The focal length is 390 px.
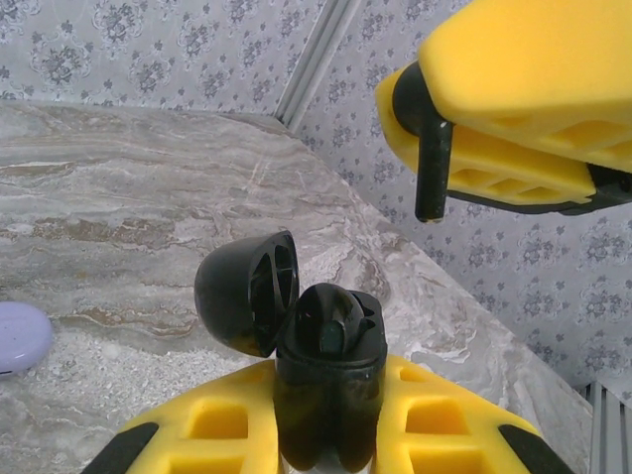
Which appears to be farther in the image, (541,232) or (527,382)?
(541,232)

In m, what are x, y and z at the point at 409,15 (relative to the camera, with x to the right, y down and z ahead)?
(0.158, -0.377, 0.655)

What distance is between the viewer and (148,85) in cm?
57.2

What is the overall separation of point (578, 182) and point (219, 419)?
0.100 meters

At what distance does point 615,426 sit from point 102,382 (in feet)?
2.074

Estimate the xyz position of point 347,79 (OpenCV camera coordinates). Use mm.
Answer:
(61, -303, 748)

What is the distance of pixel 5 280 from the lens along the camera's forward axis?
0.283 metres

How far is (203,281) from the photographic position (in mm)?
71

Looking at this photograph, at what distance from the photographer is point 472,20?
0.066 metres

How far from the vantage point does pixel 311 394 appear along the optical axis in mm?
63

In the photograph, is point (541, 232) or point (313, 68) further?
point (313, 68)

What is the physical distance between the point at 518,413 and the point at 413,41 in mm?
585

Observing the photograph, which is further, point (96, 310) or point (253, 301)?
point (96, 310)

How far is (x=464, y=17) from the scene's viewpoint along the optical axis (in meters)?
0.067

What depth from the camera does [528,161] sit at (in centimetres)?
9.0

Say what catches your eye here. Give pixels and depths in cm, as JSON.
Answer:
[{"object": "black case", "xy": [330, 345], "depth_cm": 6.5}, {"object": "black earbud", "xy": [432, 173], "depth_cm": 7.5}]

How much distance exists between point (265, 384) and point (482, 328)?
0.544m

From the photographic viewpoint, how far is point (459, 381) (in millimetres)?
438
